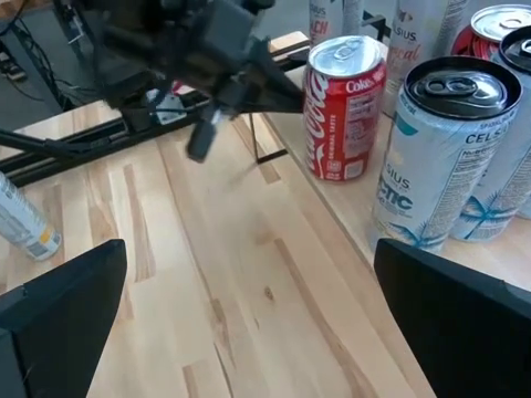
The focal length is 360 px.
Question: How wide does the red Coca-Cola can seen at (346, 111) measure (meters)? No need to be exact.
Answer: approx. 0.06 m

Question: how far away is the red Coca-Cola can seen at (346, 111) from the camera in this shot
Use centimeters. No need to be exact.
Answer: approx. 28 cm

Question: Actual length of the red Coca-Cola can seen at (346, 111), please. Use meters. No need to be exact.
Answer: approx. 0.13 m

